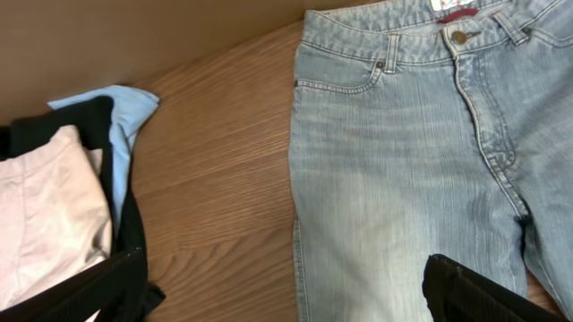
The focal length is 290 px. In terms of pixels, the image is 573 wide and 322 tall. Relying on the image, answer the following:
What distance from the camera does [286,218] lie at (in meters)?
0.361

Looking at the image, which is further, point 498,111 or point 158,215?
point 158,215

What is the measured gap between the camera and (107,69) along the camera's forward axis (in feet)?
1.238

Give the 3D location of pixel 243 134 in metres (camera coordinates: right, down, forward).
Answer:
(-0.060, -0.037, 0.388)

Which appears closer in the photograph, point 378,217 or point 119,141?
point 378,217

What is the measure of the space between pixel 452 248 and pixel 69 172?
1.555ft

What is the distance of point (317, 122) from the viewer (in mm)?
370

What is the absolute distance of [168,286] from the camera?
0.377m

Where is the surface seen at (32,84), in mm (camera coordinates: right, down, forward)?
(-324, -99, 365)

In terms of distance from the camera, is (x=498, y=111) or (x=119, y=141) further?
(x=119, y=141)

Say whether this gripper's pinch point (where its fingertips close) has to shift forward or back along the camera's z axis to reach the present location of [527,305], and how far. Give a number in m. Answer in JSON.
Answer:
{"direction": "back", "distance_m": 0.033}

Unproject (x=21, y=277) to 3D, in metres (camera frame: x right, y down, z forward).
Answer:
(-0.333, 0.144, 0.360)

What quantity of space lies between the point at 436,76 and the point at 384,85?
6.1 centimetres

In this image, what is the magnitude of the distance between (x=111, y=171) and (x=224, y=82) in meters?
0.194

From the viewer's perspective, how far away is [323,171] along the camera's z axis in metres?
0.360

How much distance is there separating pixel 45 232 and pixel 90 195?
0.083 m

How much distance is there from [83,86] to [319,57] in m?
0.328

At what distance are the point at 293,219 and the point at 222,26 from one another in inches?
10.04

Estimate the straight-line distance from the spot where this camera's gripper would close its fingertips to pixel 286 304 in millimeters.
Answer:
286

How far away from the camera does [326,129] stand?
36.7 centimetres

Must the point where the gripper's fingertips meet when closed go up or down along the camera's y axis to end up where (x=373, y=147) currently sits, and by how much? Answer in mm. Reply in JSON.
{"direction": "up", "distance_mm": 52}

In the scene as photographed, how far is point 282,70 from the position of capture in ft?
1.279

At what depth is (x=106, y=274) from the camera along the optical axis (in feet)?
0.243

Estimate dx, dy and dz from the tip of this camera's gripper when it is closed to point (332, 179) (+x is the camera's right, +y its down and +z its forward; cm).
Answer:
(5.6, -1.3, 26.2)

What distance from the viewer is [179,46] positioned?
0.376 meters
